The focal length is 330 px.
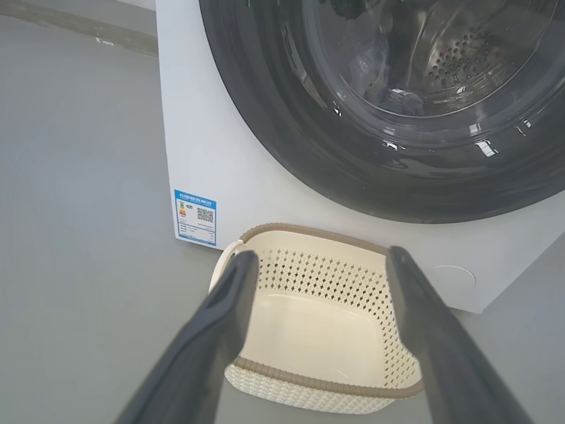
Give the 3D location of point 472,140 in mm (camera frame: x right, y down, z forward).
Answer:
(222, -84, 355)

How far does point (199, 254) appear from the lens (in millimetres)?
580

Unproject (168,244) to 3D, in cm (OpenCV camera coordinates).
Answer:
(-18.7, 5.5, 58.5)

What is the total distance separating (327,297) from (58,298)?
38.4cm

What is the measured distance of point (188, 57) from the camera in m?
0.36

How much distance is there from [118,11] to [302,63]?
994 mm

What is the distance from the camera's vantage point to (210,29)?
319mm

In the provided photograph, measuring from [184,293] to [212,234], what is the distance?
0.10 metres

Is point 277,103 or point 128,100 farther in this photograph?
point 128,100

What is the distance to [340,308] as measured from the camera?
546 millimetres

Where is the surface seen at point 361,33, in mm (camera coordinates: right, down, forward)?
(81, -184, 324)

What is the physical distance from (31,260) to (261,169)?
372 mm

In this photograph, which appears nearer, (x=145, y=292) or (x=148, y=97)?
(x=145, y=292)

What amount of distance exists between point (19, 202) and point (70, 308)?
244 millimetres

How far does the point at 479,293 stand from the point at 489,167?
0.898 ft

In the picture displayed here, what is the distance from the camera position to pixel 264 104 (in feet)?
1.17

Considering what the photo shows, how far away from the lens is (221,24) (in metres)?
0.31

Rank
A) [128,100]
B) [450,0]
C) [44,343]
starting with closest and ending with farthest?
[450,0] < [44,343] < [128,100]

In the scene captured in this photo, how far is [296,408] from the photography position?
1.396ft

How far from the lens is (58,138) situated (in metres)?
0.73

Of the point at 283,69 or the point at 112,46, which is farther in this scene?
the point at 112,46

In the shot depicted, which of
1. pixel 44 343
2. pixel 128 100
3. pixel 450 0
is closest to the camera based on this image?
pixel 450 0

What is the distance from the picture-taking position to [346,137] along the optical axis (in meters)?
0.37
